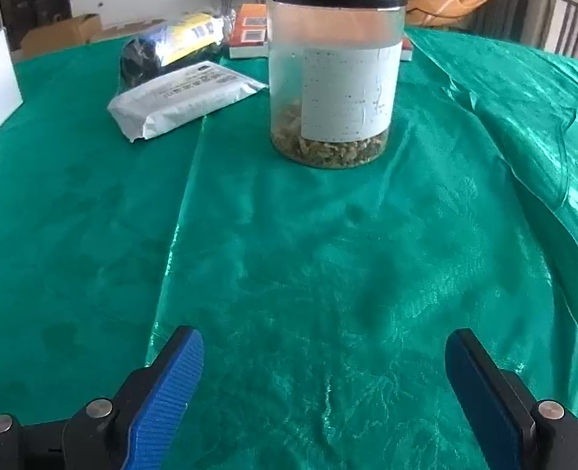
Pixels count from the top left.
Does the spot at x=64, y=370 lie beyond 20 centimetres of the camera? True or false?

False

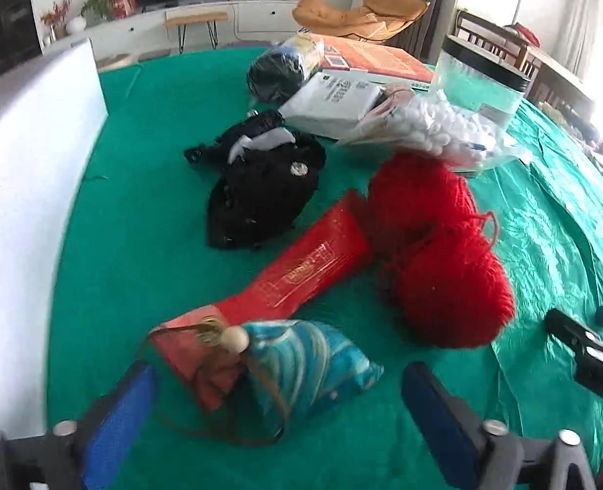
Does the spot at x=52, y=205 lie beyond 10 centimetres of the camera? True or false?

True

